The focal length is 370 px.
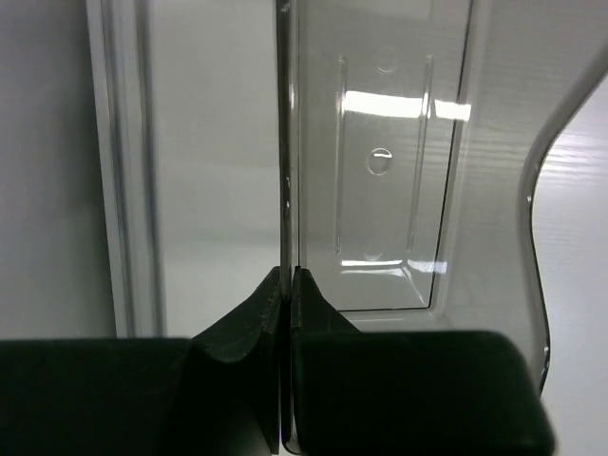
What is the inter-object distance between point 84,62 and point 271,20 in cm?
12.6

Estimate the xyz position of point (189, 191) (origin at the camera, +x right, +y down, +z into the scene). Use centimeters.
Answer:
(-7.9, -2.5, 24.9)

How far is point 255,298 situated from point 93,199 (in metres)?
0.221

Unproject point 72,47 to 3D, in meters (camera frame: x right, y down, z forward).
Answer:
(-0.150, -0.116, 0.235)

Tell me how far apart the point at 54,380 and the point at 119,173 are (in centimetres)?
25.3

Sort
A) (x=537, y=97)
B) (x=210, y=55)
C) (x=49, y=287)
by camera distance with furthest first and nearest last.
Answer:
(x=49, y=287) → (x=537, y=97) → (x=210, y=55)

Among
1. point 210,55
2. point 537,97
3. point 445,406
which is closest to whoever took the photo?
point 445,406

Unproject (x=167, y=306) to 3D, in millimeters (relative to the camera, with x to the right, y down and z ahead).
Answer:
(-105, 58, 278)

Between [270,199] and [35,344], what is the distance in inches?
8.60

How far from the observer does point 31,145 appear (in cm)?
24.9

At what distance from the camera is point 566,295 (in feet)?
0.873

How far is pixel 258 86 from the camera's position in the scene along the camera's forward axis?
8.98 inches

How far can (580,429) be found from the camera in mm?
303

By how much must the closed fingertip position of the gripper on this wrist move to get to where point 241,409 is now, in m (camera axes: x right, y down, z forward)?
(-0.003, 0.009, -0.093)

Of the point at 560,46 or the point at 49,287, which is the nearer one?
the point at 560,46

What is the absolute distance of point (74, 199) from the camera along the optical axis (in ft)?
0.882

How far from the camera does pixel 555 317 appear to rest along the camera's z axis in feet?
0.892

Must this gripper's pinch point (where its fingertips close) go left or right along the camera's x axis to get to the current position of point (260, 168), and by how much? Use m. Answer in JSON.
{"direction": "left", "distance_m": 0.024}

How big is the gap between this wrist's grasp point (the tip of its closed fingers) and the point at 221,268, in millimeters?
130

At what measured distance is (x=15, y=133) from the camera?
24.5cm

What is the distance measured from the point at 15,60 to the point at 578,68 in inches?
14.03

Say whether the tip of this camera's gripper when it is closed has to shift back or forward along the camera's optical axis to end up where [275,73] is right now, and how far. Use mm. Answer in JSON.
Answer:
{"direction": "forward", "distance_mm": 77}

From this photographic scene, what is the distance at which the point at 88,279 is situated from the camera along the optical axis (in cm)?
29.1

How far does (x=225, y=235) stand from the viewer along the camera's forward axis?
258 millimetres

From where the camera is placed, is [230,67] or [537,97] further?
[537,97]

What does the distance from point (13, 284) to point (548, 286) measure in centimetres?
38.7

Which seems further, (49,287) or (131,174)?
(49,287)
